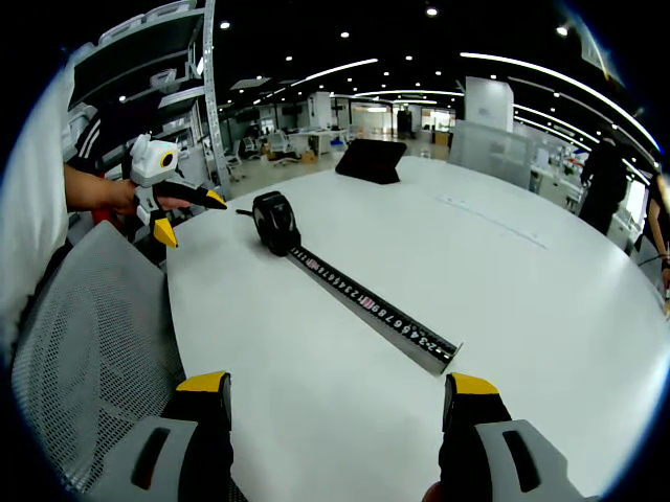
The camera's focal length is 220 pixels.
When you look at this photo, can you tell me which of the two, the spot at pixel [321, 110] or the spot at pixel [426, 321], is positioned farther away from the camera that took it? Use a full sentence. Answer: Of the spot at pixel [321, 110] and the spot at pixel [426, 321], the one farther from the camera is the spot at pixel [321, 110].
Is the spot at pixel [342, 334] nearer the camera than the spot at pixel [166, 157], or is it the reverse? Use a full sentence. Answer: Of the spot at pixel [342, 334] and the spot at pixel [166, 157], the one in front from the camera's view is the spot at pixel [342, 334].
Not the pixel distance, the real one: how far is the spot at pixel [321, 110] from the spot at pixel [342, 334], in centimetres? Round it. Use a full sentence. Answer: The 3D distance between the spot at pixel [321, 110] and the spot at pixel [342, 334] comes to 587 centimeters.
Between the spot at pixel [507, 312] and the spot at pixel [255, 116], which is at greater depth? Use a full sentence. Answer: Looking at the spot at pixel [507, 312] and the spot at pixel [255, 116], the one further back is the spot at pixel [255, 116].
